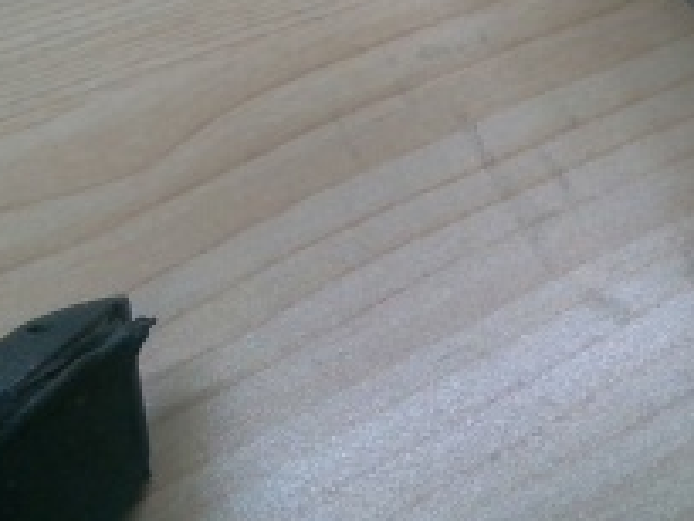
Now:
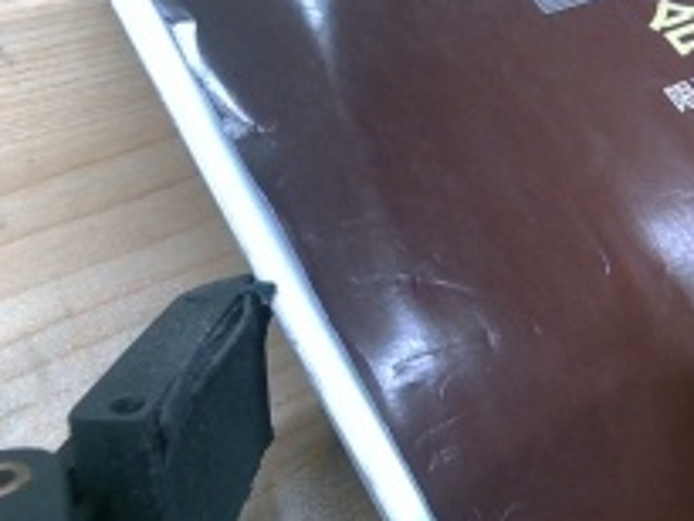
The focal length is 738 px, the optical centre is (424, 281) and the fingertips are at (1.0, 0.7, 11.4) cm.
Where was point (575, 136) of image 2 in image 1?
out of view
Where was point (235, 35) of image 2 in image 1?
out of view
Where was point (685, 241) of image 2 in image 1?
out of view
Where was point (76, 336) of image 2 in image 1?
[587, 145]
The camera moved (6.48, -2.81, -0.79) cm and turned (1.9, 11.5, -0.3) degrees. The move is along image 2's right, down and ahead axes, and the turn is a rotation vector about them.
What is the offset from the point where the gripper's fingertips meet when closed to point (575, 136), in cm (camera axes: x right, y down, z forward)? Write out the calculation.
Match in image 1: out of view, so can't triangulate
Estimated depth ≈ 12.0 cm
Right of the camera = (x − centre x) × depth / focal length = (575 − 424) × 12.0 / 738 = 2.5 cm
Down from the camera = (y − centre y) × depth / focal length = (136 − 281) × 12.0 / 738 = -2.4 cm
Offset = (right, down, depth) − fingertips = (2.5, -2.4, 12.0) − (1.0, 0.7, 11.4) = (1.5, -3.1, 0.6) cm
Between the fingers? no
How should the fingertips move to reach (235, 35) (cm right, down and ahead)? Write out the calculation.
Match in image 1: out of view, so can't triangulate
Estimated depth ≈ 10.9 cm
Right of the camera = (x − centre x) × depth / focal length = (235 − 424) × 10.9 / 738 = -2.8 cm
Down from the camera = (y − centre y) × depth / focal length = (35 − 281) × 10.9 / 738 = -3.6 cm
Offset = (right, down, depth) − fingertips = (-2.8, -3.6, 10.9) − (1.0, 0.7, 11.4) = (-3.8, -4.3, -0.5) cm
Between the fingers? no
